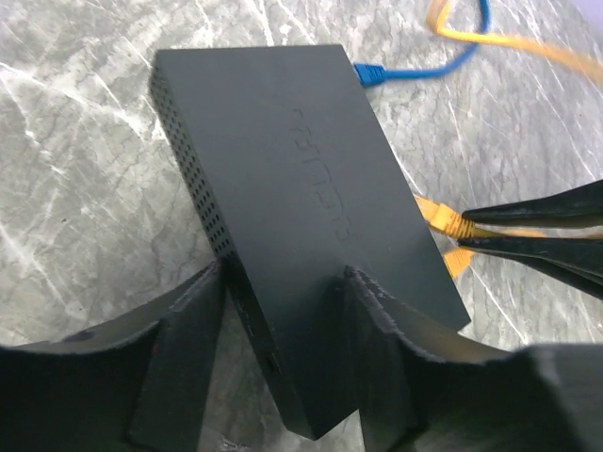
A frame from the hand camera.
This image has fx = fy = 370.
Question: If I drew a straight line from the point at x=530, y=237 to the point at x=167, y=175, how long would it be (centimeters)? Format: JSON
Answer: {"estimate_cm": 15.9}

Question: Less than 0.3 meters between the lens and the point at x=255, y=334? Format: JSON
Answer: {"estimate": true}

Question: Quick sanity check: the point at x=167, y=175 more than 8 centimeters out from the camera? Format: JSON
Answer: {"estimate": true}

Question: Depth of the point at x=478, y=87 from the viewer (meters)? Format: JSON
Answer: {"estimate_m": 0.297}

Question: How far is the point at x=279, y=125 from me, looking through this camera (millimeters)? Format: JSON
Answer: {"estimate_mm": 159}

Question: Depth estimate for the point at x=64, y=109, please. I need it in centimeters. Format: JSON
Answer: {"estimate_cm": 14.4}

